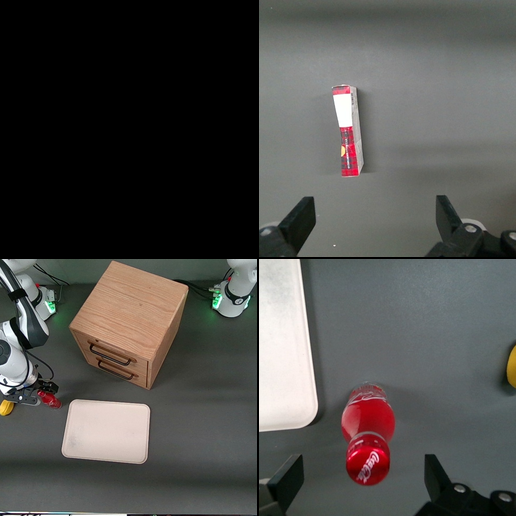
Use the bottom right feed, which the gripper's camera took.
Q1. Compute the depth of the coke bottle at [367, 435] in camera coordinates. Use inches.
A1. Depth: 5.2 inches.

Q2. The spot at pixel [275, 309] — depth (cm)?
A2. Around 26.5 centimetres.

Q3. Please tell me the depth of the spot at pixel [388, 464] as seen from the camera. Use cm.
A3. 12.6 centimetres, roughly.

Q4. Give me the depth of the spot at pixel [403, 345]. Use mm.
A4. Maybe 293 millimetres.

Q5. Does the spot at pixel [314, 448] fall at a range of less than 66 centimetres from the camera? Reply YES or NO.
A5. YES.

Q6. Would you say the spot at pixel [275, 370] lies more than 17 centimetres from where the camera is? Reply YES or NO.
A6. YES.

